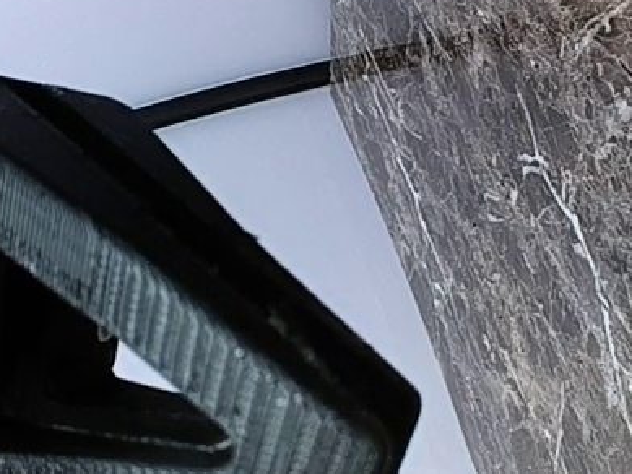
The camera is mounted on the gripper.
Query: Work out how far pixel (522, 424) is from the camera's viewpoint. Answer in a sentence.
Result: From the viewpoint of this photo, pixel (522, 424) is 42.9 cm away.
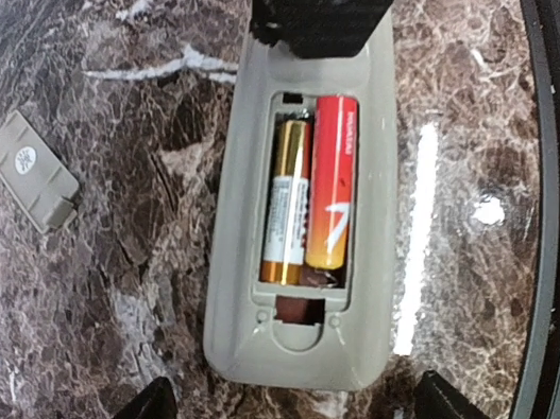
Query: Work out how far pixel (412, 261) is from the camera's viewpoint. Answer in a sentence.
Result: From the viewpoint of this photo, pixel (412, 261) is 10.6 cm away.
